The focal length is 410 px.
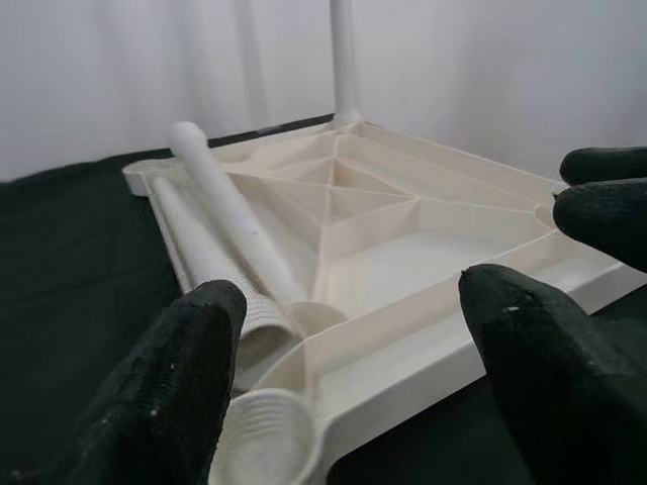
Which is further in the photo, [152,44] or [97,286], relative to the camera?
[152,44]

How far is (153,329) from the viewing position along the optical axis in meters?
0.07

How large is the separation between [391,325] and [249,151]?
0.40 metres

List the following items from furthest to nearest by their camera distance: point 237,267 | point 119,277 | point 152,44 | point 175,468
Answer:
point 152,44, point 119,277, point 237,267, point 175,468

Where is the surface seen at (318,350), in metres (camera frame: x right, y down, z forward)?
(-0.005, 0.050, 0.194)

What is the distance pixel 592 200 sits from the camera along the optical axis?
0.393 ft

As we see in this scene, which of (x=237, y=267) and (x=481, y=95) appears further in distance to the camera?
(x=481, y=95)

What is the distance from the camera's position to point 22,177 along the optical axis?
661mm

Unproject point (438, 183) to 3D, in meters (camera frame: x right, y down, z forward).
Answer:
(0.107, -0.060, 0.403)

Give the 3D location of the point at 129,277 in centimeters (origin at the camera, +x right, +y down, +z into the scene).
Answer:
(-18.1, 3.0, 37.1)

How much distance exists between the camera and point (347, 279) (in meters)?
0.29

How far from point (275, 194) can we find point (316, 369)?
243 mm

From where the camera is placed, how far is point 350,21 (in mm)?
542

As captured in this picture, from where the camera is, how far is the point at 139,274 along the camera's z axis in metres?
0.37

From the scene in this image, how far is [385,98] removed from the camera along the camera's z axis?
84.4 cm

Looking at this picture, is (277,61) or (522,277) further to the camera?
(277,61)

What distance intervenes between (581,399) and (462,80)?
0.95m

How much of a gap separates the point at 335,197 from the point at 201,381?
0.33 metres

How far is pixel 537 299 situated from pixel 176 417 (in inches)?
2.50

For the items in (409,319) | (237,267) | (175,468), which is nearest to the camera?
(175,468)

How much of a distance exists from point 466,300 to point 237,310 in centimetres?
5.3

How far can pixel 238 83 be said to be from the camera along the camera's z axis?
730 millimetres

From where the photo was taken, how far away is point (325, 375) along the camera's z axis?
7.71 inches
